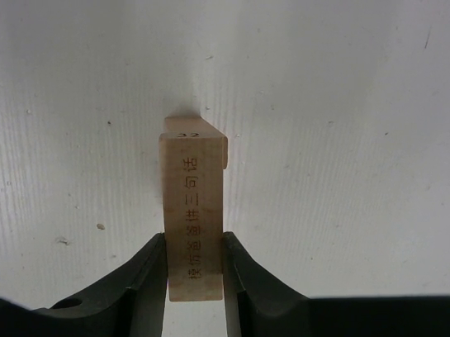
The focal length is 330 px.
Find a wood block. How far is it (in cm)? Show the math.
Location: (193, 148)
Edges: (163, 209), (222, 209)
Size in the image = 222 − 163 = 59 px
Actual size ≈ 2.5 cm
Depth = focal length × actual size ÷ size in the image = 330 × 2.5 ÷ 59 = 14.0 cm
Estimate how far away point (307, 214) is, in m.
0.247
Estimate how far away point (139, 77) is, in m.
0.195
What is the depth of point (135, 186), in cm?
21.8
